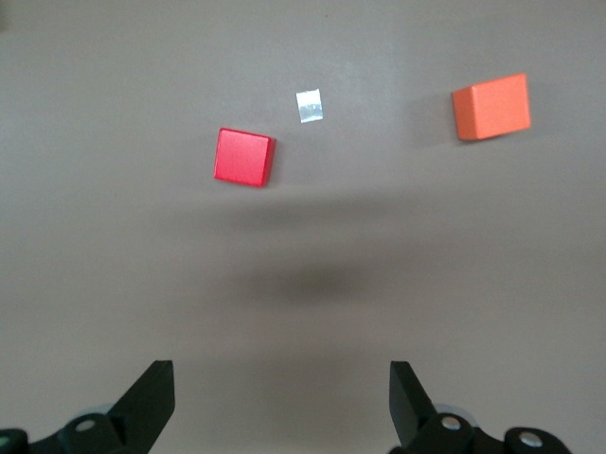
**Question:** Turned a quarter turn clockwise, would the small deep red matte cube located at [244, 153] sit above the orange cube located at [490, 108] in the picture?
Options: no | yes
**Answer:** yes

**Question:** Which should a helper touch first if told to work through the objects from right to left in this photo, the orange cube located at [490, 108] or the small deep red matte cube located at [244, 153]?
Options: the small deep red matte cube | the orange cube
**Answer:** the orange cube

